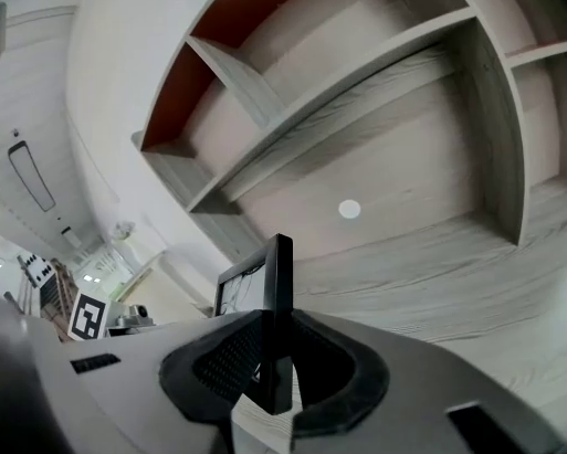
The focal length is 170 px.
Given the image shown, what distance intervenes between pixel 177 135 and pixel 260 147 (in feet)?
1.05

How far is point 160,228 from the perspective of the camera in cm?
85.5

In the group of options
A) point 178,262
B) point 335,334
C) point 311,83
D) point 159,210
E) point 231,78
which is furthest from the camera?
point 178,262

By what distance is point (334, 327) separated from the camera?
3.19 inches

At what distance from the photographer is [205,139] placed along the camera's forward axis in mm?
404

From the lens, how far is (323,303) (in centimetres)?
35.0

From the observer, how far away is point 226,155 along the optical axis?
0.41m

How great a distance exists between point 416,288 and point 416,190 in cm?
20.0

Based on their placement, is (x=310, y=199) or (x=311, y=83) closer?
(x=311, y=83)

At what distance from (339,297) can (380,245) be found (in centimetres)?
16.5

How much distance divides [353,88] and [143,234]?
149.9 cm

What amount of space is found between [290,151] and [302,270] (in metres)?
0.34

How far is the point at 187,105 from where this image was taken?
320mm

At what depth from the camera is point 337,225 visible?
426 mm

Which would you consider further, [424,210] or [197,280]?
[197,280]

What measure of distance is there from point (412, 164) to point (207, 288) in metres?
1.29

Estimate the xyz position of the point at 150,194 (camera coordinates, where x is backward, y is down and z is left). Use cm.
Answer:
(-69.9, -16.5, 66.9)

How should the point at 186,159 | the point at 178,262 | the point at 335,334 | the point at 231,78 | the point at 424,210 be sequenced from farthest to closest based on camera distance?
1. the point at 178,262
2. the point at 186,159
3. the point at 424,210
4. the point at 231,78
5. the point at 335,334

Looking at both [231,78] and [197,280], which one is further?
[197,280]

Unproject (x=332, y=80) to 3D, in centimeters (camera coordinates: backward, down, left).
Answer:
(-15.6, -17.3, -5.9)

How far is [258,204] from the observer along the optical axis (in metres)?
0.49

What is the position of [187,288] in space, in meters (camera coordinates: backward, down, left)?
(-1.318, 0.559, 0.862)

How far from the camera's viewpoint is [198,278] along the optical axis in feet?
3.46
